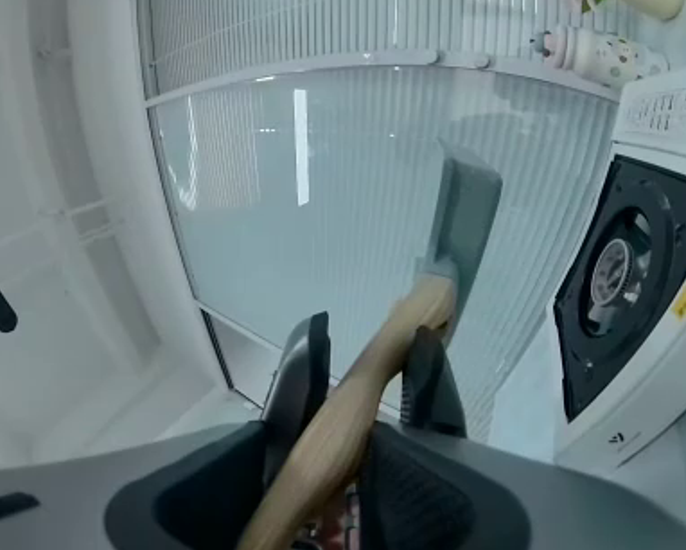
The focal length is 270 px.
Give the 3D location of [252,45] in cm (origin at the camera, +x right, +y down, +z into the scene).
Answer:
(-24.4, -67.2, 63.4)

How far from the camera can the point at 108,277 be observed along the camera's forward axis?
6.128ft

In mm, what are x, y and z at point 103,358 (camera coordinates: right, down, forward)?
(-2266, 777, 1931)

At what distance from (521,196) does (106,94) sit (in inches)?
78.32

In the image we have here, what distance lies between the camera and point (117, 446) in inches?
69.11

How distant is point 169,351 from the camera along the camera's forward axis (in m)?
2.48

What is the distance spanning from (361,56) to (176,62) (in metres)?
0.80

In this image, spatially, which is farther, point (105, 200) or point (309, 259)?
point (105, 200)

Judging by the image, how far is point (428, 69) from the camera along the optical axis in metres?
0.49

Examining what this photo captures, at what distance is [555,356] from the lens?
0.29m

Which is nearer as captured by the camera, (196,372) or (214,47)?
(214,47)

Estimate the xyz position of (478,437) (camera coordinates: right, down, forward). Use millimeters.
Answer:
(517, 592, 867)

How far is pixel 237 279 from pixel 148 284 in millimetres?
1346

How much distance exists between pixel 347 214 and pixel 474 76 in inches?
17.83

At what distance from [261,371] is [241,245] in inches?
43.19

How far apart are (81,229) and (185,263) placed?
1.16 meters

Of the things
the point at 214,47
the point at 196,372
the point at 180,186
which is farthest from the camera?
the point at 196,372

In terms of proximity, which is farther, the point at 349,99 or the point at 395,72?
the point at 349,99

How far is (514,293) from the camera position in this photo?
618 millimetres

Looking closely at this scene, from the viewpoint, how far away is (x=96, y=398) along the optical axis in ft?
6.24

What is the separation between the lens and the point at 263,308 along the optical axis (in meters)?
1.18

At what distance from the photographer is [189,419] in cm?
181.2

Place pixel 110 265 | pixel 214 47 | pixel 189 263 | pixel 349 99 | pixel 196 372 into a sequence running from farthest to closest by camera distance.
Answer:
pixel 196 372, pixel 110 265, pixel 189 263, pixel 214 47, pixel 349 99
